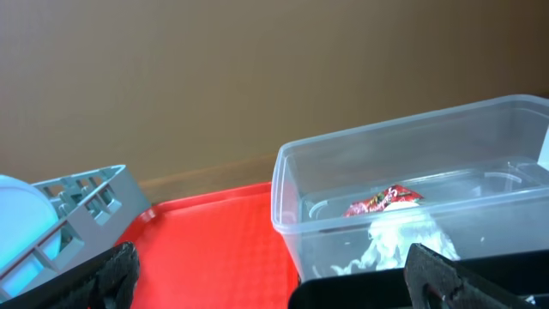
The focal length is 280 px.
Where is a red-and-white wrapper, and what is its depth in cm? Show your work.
Position in the image: (385, 202)
Edges: (348, 208), (413, 191)
Size in pixels = √((413 - 348)² + (208 - 191)²) = 67 px
Actual size ≈ 8.6 cm
Distance from the camera = focal length × actual size / size in pixels = 280 × 8.6 / 67 = 35.9 cm
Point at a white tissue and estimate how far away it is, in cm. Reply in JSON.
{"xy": [403, 236], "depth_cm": 23.2}
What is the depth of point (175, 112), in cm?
61.9
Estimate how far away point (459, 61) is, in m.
0.535
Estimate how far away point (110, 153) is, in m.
0.674
